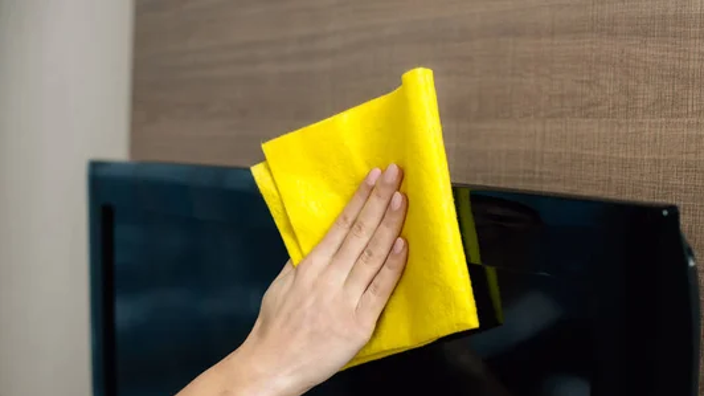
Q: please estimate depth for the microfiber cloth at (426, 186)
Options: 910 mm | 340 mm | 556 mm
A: 910 mm
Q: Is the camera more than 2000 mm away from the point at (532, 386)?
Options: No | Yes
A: No
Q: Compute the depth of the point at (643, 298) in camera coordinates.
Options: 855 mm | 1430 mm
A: 855 mm
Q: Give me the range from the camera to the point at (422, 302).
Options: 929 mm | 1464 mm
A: 929 mm
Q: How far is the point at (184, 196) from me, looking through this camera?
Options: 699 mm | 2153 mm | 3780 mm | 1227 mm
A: 1227 mm
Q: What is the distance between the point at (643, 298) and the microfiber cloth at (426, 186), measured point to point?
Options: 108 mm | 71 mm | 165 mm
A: 165 mm
